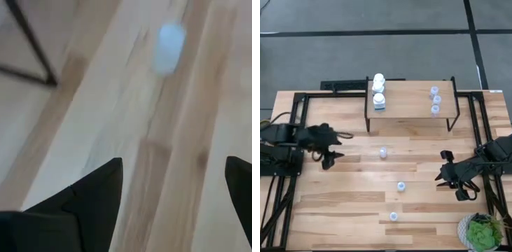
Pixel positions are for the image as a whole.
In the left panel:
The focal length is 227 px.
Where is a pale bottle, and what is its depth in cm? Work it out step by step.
Pixel: (168, 47)
Edge pixels: (155, 45), (181, 50)
Apparent size = sqrt((181 - 155)^2 + (50 - 45)^2) = 26 px
Real size ≈ 3.1 cm
Depth = focal length * real size / apparent size = 227 * 3.1 / 26 = 27.1 cm
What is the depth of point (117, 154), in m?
0.257
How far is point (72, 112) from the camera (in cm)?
26.8
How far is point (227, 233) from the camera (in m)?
0.240
